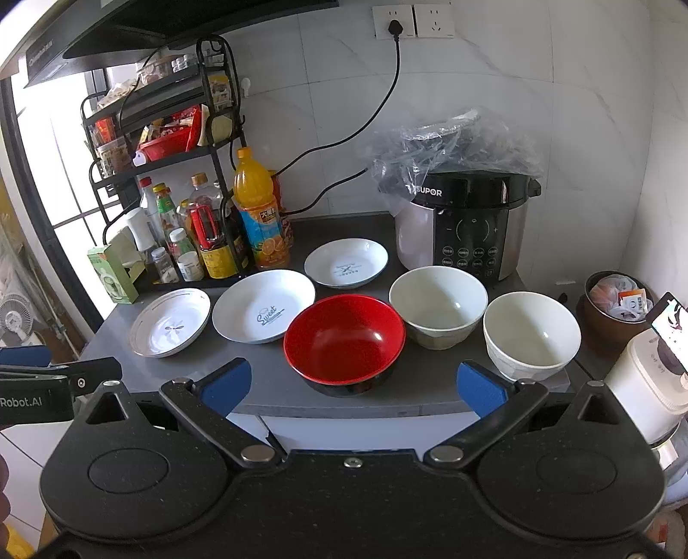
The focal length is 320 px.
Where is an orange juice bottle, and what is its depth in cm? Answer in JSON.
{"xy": [254, 195], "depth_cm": 60.2}
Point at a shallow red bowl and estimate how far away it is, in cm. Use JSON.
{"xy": [345, 340], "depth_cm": 49.9}
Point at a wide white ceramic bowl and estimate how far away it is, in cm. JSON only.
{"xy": [440, 303], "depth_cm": 54.0}
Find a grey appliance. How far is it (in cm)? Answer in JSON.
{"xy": [464, 220], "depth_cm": 47.2}
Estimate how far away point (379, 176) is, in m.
0.573
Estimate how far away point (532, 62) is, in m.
0.527
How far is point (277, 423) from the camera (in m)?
0.499
